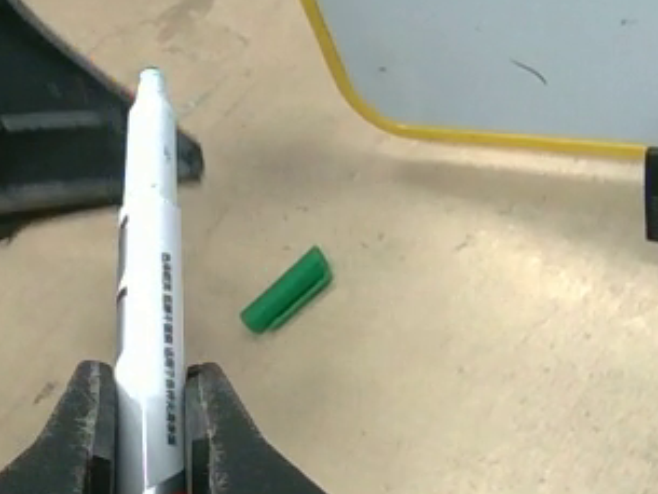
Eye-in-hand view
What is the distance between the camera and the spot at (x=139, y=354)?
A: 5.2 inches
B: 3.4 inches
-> A: 5.2 inches
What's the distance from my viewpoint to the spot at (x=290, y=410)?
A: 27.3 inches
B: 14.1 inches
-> B: 14.1 inches
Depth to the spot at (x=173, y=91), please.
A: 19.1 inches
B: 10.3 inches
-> A: 19.1 inches
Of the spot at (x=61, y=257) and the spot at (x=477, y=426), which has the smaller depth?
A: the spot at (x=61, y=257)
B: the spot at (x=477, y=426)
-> B: the spot at (x=477, y=426)
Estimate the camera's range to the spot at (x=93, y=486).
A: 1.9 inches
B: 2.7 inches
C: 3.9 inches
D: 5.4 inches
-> C: 3.9 inches
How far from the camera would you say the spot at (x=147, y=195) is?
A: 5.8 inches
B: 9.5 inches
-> A: 5.8 inches
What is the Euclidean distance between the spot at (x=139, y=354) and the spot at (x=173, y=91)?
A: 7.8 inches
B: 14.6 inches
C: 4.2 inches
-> B: 14.6 inches
